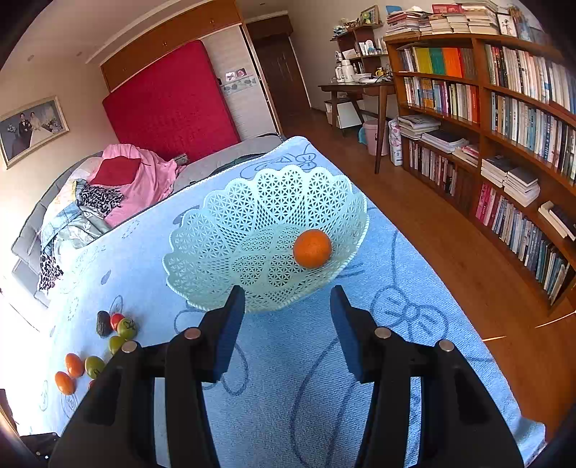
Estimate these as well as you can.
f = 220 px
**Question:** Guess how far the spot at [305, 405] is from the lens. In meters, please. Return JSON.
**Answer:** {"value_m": 0.13}

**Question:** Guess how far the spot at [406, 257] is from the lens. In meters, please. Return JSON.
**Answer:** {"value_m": 0.20}

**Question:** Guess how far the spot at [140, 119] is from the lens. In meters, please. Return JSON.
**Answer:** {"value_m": 2.37}

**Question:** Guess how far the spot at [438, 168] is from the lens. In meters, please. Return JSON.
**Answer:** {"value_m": 1.24}

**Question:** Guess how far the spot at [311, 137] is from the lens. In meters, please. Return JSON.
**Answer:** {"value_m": 2.88}

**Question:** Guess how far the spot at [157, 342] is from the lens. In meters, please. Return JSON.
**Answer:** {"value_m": 0.21}

